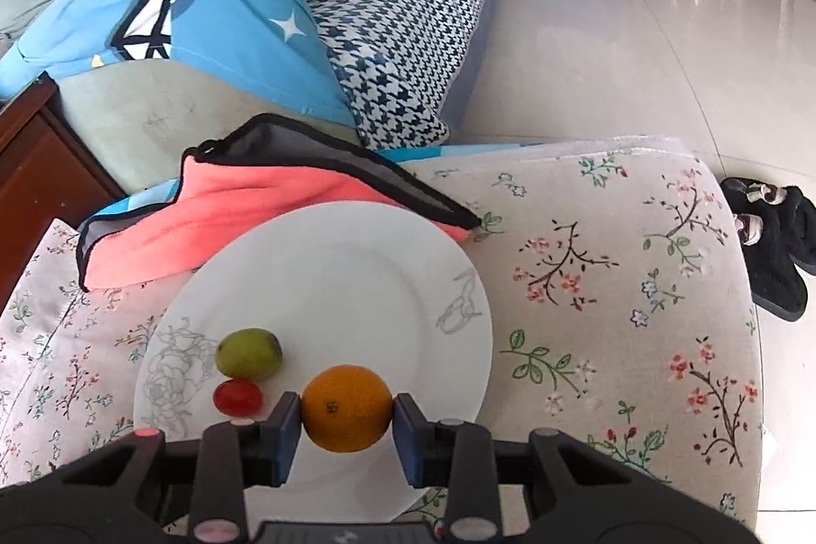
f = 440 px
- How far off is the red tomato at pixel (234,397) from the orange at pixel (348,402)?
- 9.4 centimeters.
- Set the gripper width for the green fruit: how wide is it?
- 3.4 centimeters.
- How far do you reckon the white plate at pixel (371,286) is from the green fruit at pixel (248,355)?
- 7.5 centimeters.
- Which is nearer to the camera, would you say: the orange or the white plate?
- The orange.
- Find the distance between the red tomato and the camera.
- 20.9 centimeters.
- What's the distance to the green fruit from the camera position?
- 21.4 centimeters.
